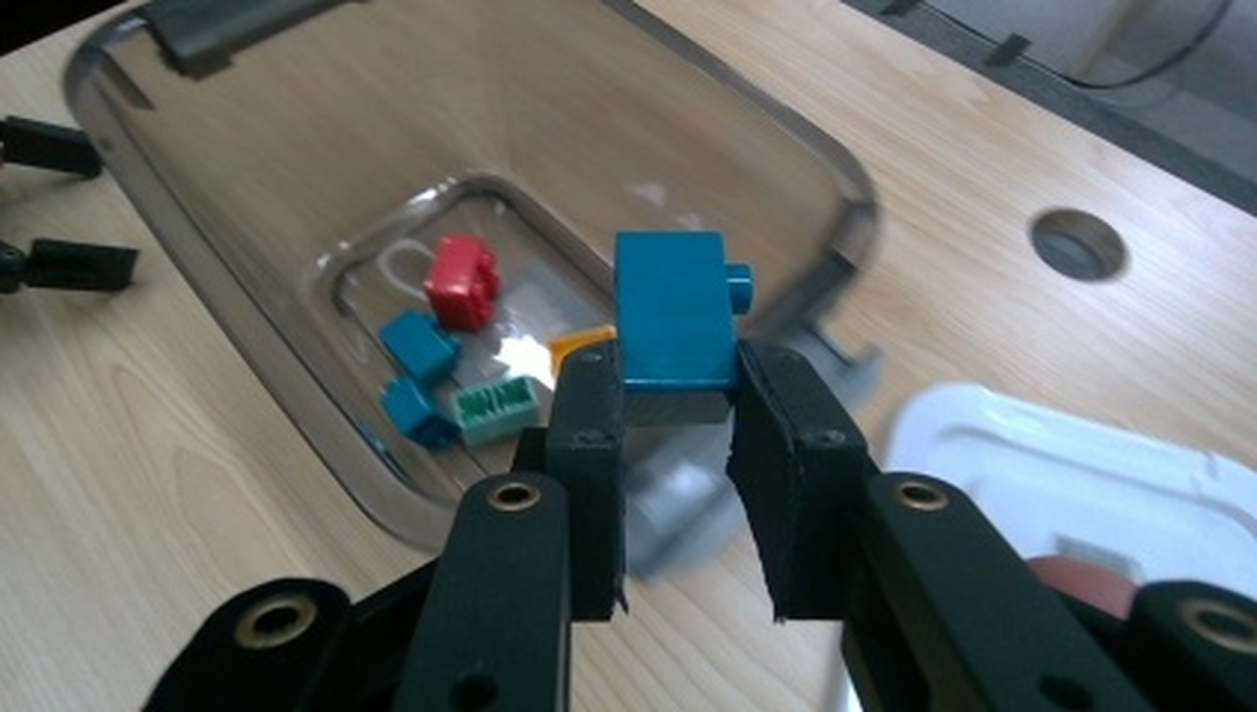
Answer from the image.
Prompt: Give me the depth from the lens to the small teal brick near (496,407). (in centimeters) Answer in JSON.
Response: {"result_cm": 26.0}

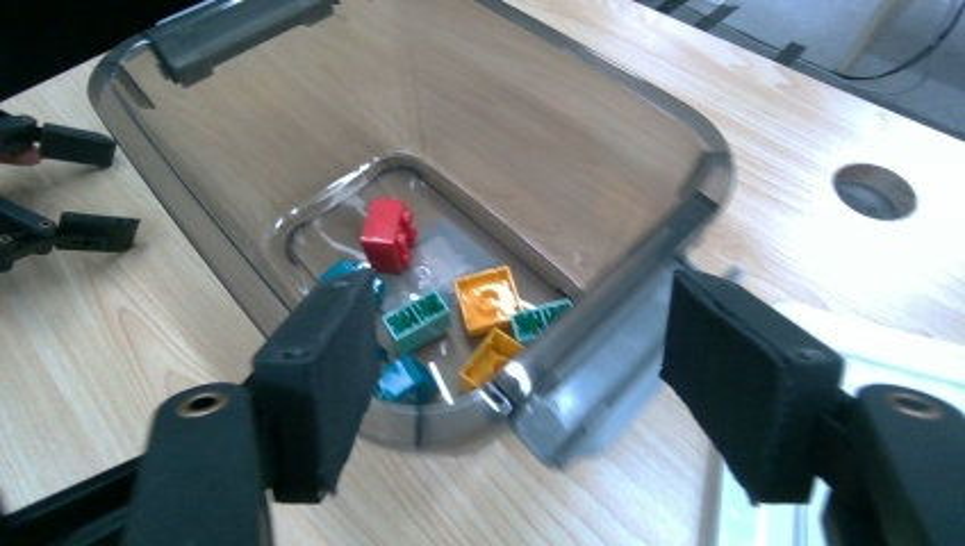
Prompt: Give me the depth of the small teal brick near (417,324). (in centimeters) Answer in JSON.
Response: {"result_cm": 26.1}

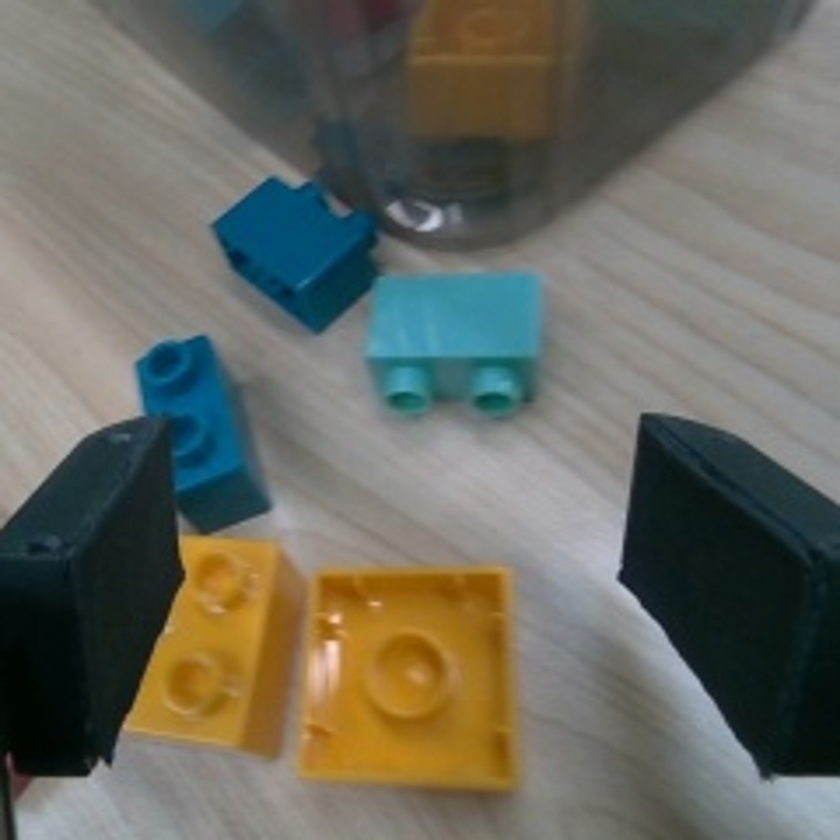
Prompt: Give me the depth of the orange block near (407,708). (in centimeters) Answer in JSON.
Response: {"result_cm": 11.3}

